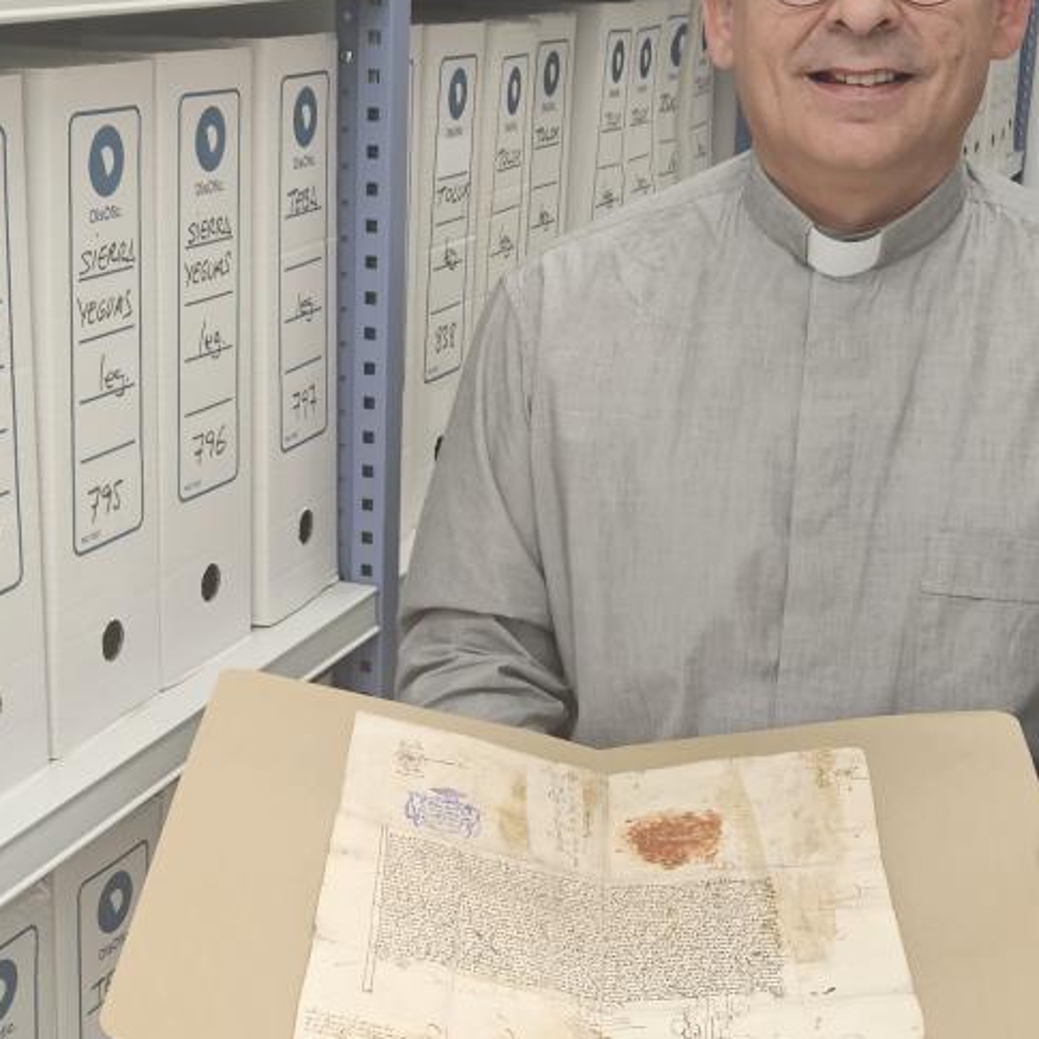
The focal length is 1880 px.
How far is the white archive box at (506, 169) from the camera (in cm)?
170.9
